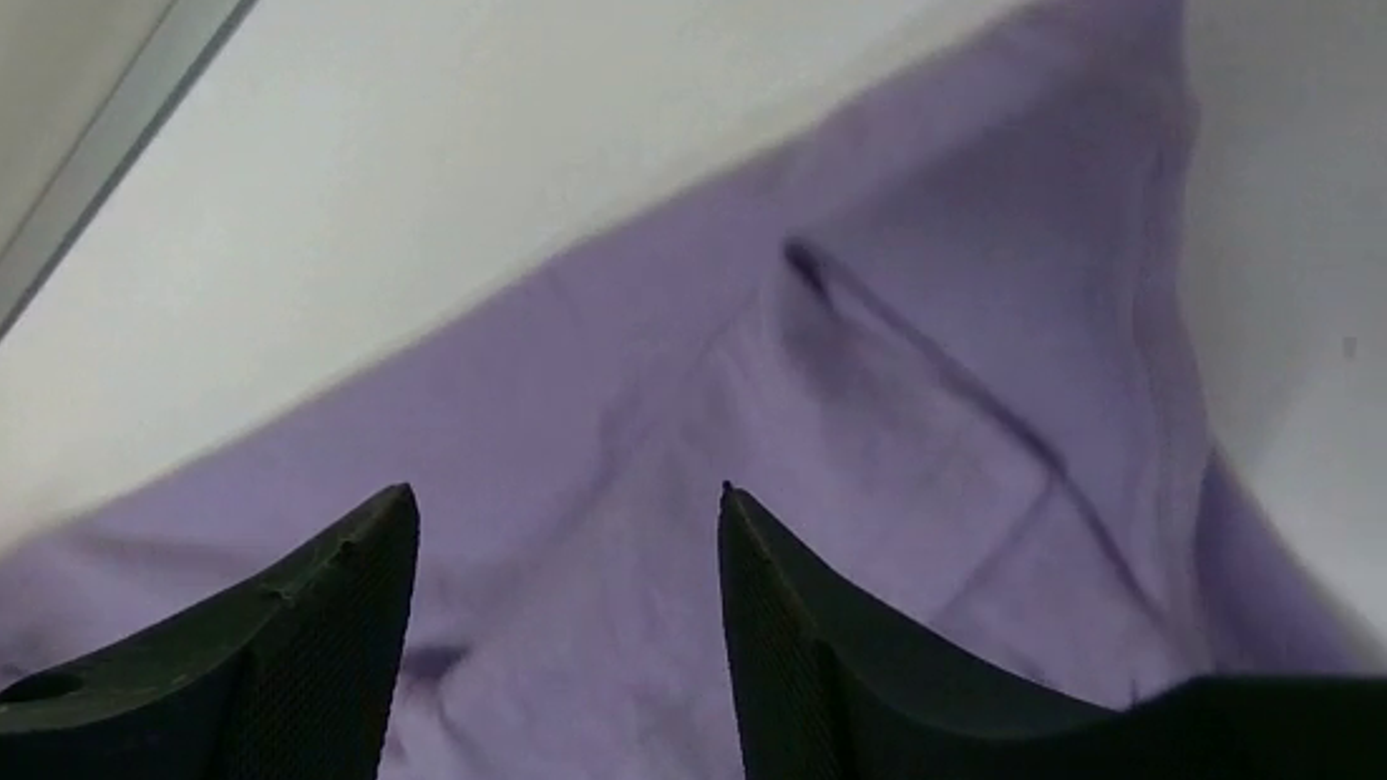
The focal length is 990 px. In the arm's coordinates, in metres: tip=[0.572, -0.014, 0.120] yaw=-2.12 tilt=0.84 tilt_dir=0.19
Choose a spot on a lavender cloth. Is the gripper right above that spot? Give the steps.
Lavender cloth: at (902, 325)
Where the gripper would land: (822, 377)
Error right in the picture ≈ 0.017 m
Error up in the picture ≈ 0.014 m
Picture right, in the arm's axes = (cos(yaw), sin(yaw)) = (cos(-2.12), sin(-2.12)) = (-0.522, -0.853)
Picture up, in the arm's axes = (-sin(yaw), cos(yaw)) = (0.853, -0.522)
Move = error right × picture right + error up × picture up = 0.017 × (-0.522, -0.853) + 0.014 × (0.853, -0.522) = (0.003, -0.022) m
New position = tip + move = (0.572, -0.014) + (0.003, -0.022) = (0.575, -0.036) m
Length of the move = √(0.003² + (-0.022)²) = 0.022 m
Lined up (within 0.02 m)? 0.022 ≥ 0.02, so no
